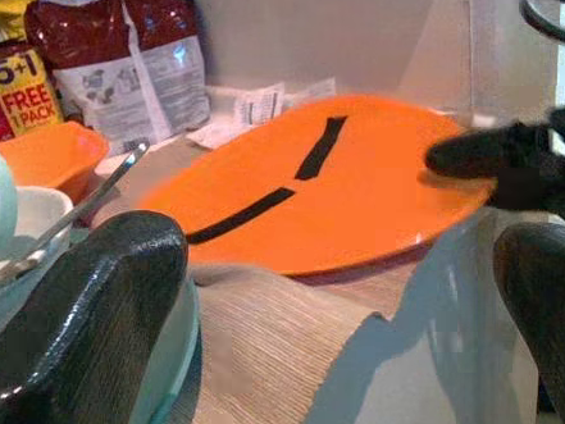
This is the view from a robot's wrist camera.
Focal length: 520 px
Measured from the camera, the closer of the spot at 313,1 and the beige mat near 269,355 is the beige mat near 269,355.
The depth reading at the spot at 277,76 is 53cm.
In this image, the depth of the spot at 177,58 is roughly 58cm.
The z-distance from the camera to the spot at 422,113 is 39cm.
